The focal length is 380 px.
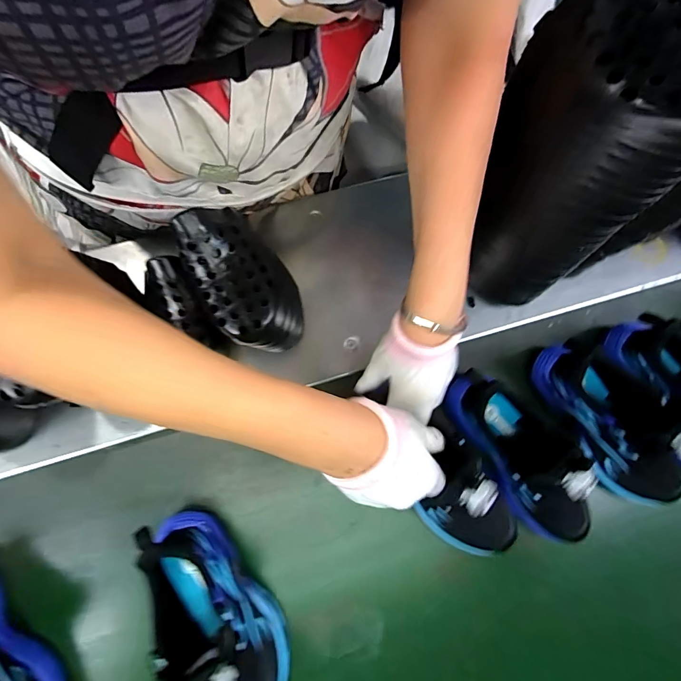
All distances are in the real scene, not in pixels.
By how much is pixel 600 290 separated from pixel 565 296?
0.067m

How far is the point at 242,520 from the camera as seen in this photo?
1.433 ft

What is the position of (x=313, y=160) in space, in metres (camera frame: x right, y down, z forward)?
(-0.027, -0.181, 0.381)

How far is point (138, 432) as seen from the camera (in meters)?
0.432

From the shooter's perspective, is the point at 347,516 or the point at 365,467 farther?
the point at 347,516

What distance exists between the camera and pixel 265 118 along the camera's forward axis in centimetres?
28.2

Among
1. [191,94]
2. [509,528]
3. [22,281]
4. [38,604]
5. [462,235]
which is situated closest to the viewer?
[22,281]

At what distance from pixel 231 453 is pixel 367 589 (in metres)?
0.218

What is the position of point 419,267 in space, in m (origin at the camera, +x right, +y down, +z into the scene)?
(0.065, -0.060, 0.312)

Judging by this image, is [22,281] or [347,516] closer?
[22,281]

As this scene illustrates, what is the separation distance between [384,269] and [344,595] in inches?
17.64

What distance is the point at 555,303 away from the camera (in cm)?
48.1

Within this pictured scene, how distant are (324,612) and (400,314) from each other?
13.41 inches

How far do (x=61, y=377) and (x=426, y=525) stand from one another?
38.1 centimetres

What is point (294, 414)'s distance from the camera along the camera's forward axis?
0.228 m

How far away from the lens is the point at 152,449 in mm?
450

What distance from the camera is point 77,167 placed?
0.288 meters

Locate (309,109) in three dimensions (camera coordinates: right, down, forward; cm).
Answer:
(-2.4, -18.1, 29.7)

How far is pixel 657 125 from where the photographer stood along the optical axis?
0.829 feet

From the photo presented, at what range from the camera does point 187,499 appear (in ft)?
1.456

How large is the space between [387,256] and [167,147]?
1.304ft

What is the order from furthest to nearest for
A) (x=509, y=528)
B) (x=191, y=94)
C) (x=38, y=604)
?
(x=38, y=604)
(x=509, y=528)
(x=191, y=94)

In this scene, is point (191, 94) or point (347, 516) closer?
point (191, 94)
